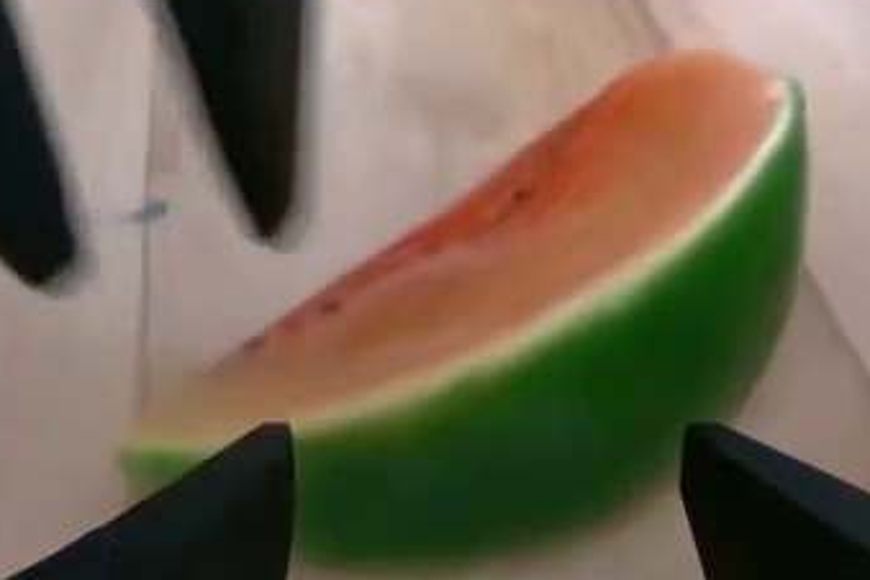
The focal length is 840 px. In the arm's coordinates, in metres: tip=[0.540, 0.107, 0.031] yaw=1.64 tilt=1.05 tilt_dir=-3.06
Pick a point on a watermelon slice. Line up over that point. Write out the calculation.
Watermelon slice: at (504, 332)
Where the gripper would land: (500, 546)
Gap right in the image ~ 0.000 m
Gap up in the image ~ 0.017 m
Image right, in the arm's axes = (cos(yaw), sin(yaw)) = (cos(1.64), sin(1.64)) = (-0.069, 0.998)
Image up, in the arm's axes = (-sin(yaw), cos(yaw)) = (-0.998, -0.069)
Move = gap right * image right + gap up * image up = 0.000 * (-0.069, 0.998) + 0.017 * (-0.998, -0.069) = (-0.017, -0.001) m
New position = tip + move = (0.540, 0.107) + (-0.017, -0.001) = (0.523, 0.106) m
Length of the move = sqrt((-0.017)**2 + (-0.001)**2) = 0.017 m
Lined up already (within 0.02 m)? 0.017 < 0.02, so yes
